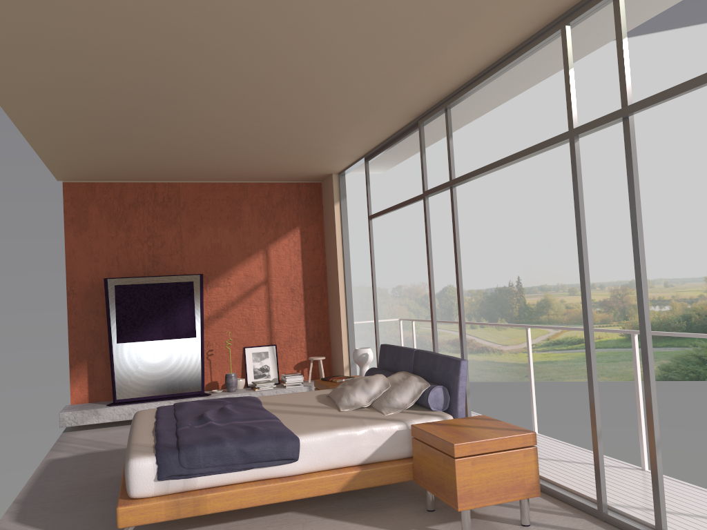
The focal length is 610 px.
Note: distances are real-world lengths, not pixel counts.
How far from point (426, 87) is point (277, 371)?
16.0ft

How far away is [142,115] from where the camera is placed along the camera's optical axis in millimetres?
5423

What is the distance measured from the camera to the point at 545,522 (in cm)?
377

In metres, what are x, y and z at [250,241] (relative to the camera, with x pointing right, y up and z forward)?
(-1.46, 0.33, 8.67)

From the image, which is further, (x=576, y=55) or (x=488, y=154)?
(x=488, y=154)

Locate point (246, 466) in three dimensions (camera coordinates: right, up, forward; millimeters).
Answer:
(-673, -1275, 3865)

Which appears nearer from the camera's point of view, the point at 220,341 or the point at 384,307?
the point at 220,341

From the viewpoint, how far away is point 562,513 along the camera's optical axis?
3904 mm

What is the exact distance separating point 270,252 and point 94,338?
2.57 meters

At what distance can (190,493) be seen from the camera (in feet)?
12.3

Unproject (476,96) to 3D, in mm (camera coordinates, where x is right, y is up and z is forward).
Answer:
(1096, 1501, 5445)

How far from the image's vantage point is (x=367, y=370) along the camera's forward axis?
5891mm

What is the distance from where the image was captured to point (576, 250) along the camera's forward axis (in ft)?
76.3

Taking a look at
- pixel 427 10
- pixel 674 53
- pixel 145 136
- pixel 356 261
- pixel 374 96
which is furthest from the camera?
pixel 356 261

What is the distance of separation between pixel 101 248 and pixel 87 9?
5.10 metres

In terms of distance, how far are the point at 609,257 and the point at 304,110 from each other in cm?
1996

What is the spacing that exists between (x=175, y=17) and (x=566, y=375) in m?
22.4

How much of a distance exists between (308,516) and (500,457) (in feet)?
4.51

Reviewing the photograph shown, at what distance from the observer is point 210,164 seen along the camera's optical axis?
24.6 ft

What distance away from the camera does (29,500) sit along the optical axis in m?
4.82

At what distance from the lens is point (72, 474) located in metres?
5.51

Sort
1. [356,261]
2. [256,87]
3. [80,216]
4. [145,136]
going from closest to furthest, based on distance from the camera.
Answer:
1. [256,87]
2. [145,136]
3. [80,216]
4. [356,261]

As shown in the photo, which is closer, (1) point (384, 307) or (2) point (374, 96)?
(2) point (374, 96)
